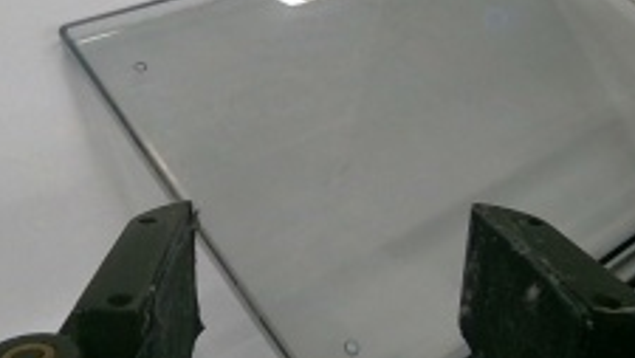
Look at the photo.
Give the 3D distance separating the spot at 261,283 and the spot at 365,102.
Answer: 6.8 centimetres.
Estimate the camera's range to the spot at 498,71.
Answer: 22.3 centimetres.
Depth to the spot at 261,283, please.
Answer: 15.7 centimetres.
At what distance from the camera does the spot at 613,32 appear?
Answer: 25.7 centimetres.
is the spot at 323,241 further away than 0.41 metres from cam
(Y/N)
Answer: N.
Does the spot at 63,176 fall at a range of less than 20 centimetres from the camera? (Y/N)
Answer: Y.
